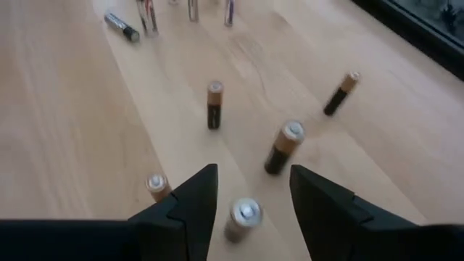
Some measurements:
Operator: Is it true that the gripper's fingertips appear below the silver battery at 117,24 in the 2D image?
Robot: yes
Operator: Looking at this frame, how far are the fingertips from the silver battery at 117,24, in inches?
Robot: 8.2 inches
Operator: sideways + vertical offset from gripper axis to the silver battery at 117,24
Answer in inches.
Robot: left 4.8 inches, up 2.9 inches
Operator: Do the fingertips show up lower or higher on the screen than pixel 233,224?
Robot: higher
